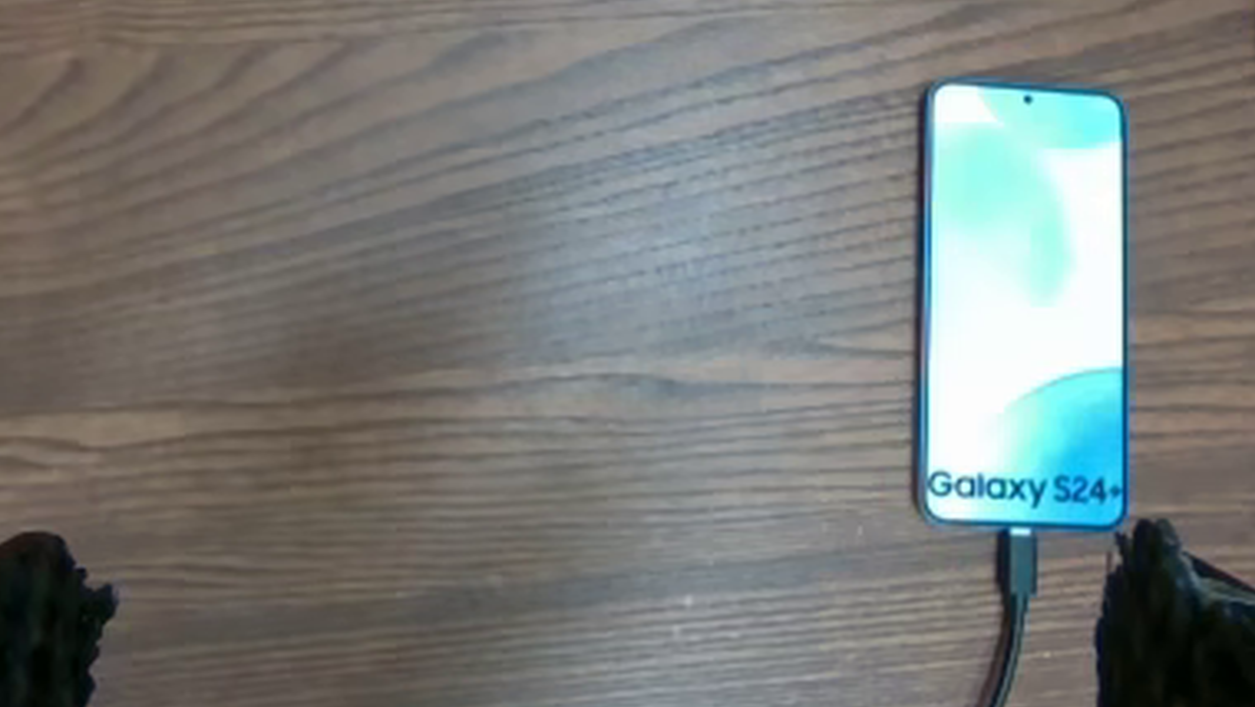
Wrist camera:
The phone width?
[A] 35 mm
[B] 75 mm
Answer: [B] 75 mm
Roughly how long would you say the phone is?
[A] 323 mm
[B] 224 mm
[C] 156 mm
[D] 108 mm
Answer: [C] 156 mm
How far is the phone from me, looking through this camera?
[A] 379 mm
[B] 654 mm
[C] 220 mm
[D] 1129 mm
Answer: [A] 379 mm
